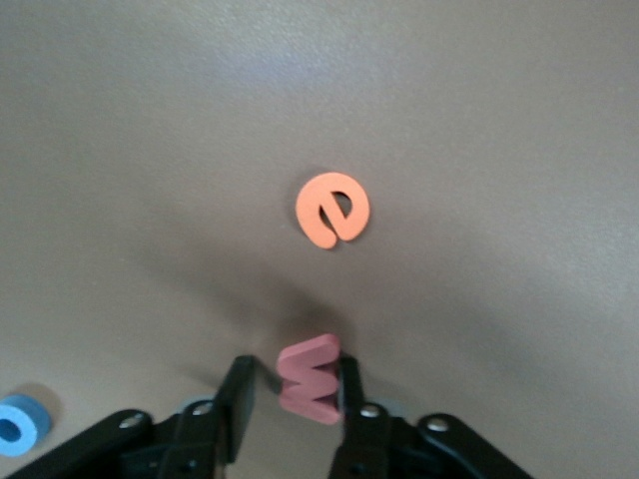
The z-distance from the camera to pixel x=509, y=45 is 13.0 centimetres.
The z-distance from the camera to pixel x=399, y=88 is 13.4 centimetres.
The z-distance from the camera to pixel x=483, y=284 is 14.7 centimetres.
